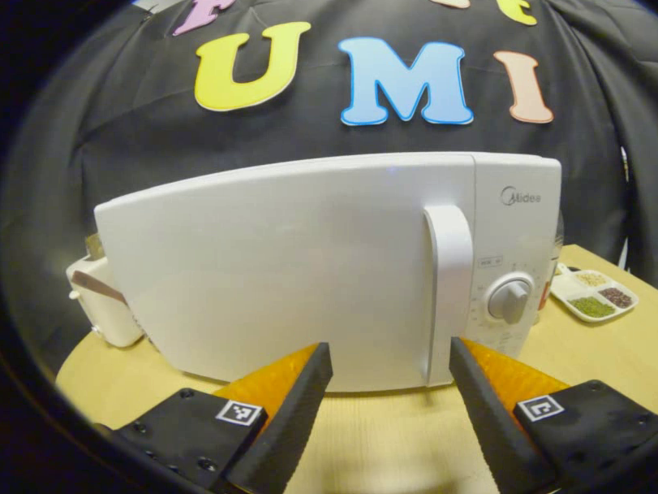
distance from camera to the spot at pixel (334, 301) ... 20 centimeters.
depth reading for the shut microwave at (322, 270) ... 19 centimeters.
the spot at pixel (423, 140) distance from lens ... 57 centimeters.
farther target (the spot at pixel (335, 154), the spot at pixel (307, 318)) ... The spot at pixel (335, 154).
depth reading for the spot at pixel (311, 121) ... 57 centimeters.
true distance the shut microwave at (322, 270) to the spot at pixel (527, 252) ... 16 centimeters.
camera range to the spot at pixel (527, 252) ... 16 centimeters.
